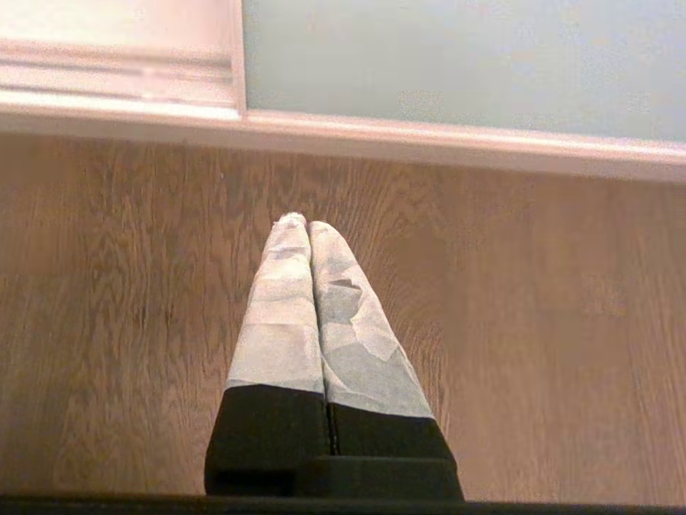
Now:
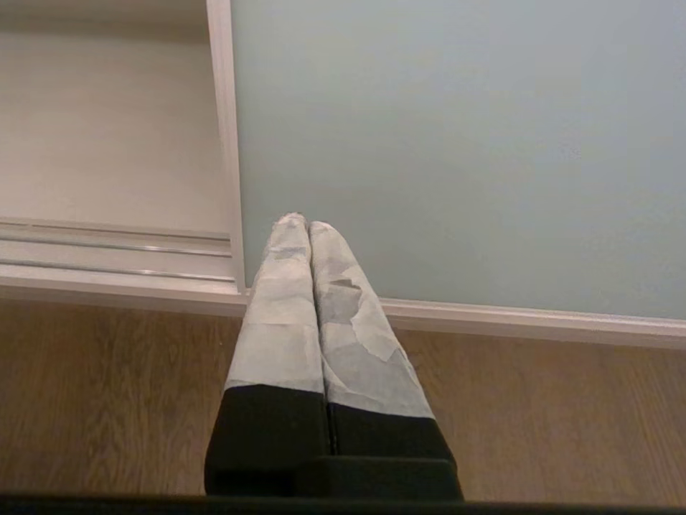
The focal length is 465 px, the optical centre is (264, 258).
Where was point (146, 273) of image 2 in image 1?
[145, 97]
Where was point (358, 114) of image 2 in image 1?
out of view
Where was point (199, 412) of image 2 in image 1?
[203, 239]
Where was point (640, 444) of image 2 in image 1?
[632, 271]
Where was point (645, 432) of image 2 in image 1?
[639, 260]
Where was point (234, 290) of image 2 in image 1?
[235, 114]
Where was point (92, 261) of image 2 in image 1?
[85, 85]
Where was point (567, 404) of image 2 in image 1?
[567, 235]
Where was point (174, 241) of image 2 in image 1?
[171, 64]
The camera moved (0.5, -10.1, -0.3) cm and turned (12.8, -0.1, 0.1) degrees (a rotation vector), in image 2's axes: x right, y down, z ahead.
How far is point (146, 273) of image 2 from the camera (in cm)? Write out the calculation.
Match in image 1: (145, 97)
Lens distortion: small
Corrected for the turn = (145, 97) rotated by (-12.8, 0.1, -0.1) degrees = (152, 207)
Parallax in y = 207 - 273 = -66 px
Pixels from centre = 207 - 258 = -51 px
Depth = (focal length * move down - pixels from centre * move ahead) / parallax = (465 * (-10.1) - (-51) * (-0.3)) / (-66) = (-4696.5 - 15.3) / (-66) = -4711.8 / (-66) = 71.4 cm
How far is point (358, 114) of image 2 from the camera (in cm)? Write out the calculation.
Match in image 1: out of view, so can't triangulate
Estimated depth ≈ 36.4 cm
